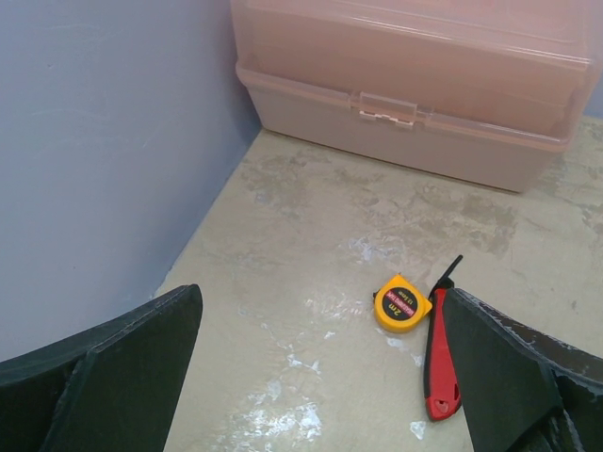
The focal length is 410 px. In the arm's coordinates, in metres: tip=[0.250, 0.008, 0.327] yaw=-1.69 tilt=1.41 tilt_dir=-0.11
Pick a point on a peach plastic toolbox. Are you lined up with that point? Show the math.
Peach plastic toolbox: pixel (417, 75)
Where the gripper would land if lowered straight down: (343, 420)
Error right in the image ≈ 0.087 m
Error up in the image ≈ 0.327 m
Image right, in the arm's axes = (cos(yaw), sin(yaw)) = (cos(-1.69), sin(-1.69)) = (-0.119, -0.993)
Image up, in the arm's axes = (-sin(yaw), cos(yaw)) = (0.993, -0.119)
Move = error right × image right + error up × image up = 0.087 × (-0.119, -0.993) + 0.327 × (0.993, -0.119) = (0.314, -0.125) m
Goal = tip + move = (0.250, 0.008) + (0.314, -0.125) = (0.564, -0.117) m
Distance to move = √(0.314² + (-0.125)²) = 0.338 m
Lined up (within 0.02 m)? 0.338 ≥ 0.02, so no
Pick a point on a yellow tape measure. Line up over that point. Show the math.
Yellow tape measure: pixel (401, 303)
Where the gripper would land if lowered straight down: (343, 420)
Error right in the image ≈ 0.066 m
Error up in the image ≈ 0.118 m
Image right, in the arm's axes = (cos(yaw), sin(yaw)) = (cos(-1.69), sin(-1.69)) = (-0.119, -0.993)
Image up, in the arm's axes = (-sin(yaw), cos(yaw)) = (0.993, -0.119)
Move = error right × image right + error up × image up = 0.066 × (-0.119, -0.993) + 0.118 × (0.993, -0.119) = (0.109, -0.080) m
Goal = tip + move = (0.250, 0.008) + (0.109, -0.080) = (0.359, -0.072) m
Distance to move = √(0.109² + (-0.080)²) = 0.135 m
Already lined up (within 0.02 m)? 0.135 ≥ 0.02, so no
